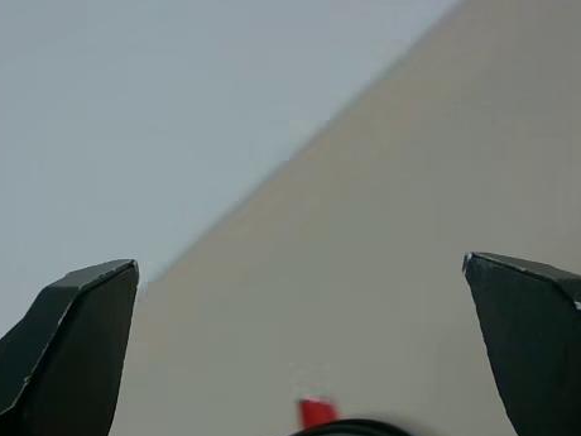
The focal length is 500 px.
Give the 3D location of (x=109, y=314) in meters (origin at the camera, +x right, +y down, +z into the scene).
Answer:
(-0.031, 0.016, 0.082)

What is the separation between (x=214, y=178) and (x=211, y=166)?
0.057 ft

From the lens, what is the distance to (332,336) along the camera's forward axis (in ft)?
1.044

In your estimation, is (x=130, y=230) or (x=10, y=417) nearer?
(x=10, y=417)

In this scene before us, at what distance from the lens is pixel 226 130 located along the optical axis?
2.033 feet

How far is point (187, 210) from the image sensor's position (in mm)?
652

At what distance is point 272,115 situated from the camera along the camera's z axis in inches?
24.53

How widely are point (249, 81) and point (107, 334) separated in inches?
21.77

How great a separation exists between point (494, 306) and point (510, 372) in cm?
1.2

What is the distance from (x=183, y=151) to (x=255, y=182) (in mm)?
99

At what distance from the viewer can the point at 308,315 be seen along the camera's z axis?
0.356m

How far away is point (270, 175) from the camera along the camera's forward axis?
0.605 m

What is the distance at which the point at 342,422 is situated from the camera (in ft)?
0.843

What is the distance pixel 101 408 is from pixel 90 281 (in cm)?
2.0

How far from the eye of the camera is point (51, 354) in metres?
0.062

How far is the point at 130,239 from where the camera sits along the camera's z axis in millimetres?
651

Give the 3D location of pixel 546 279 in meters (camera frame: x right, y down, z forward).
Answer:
(0.040, 0.010, 0.081)

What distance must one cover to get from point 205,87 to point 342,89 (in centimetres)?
17.0

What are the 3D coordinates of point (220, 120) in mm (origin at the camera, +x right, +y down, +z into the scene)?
(-87, -120, 613)
